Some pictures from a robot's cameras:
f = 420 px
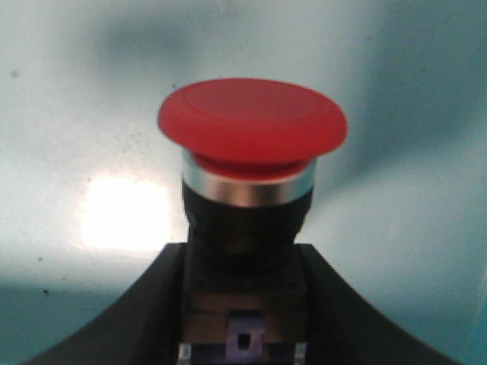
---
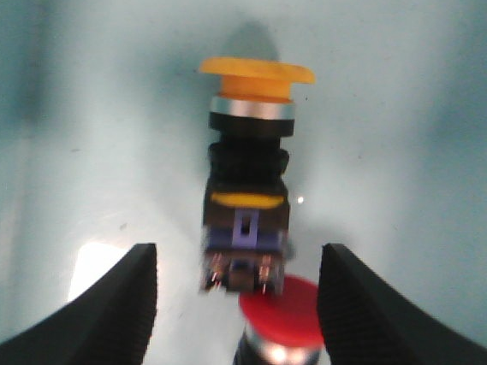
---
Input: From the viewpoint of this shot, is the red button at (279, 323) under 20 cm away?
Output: yep
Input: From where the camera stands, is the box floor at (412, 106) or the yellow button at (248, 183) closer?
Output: yellow button
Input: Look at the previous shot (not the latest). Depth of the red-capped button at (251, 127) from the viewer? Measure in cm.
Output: 7.8
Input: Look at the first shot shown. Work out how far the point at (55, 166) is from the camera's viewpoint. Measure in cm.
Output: 15.1
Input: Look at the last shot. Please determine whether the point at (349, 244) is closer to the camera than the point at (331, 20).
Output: nope
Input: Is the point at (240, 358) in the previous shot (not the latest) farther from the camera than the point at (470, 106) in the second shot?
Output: nope
